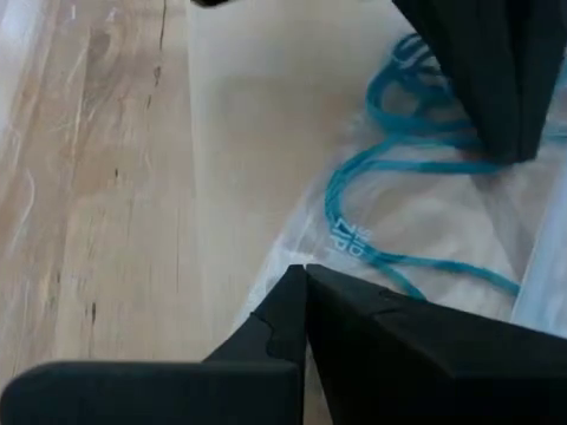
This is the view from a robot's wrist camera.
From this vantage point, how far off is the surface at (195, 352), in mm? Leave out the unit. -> 105
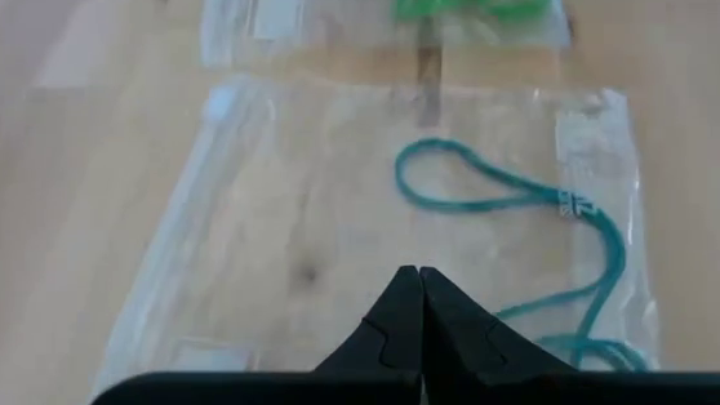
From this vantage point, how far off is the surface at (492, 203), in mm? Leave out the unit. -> 140
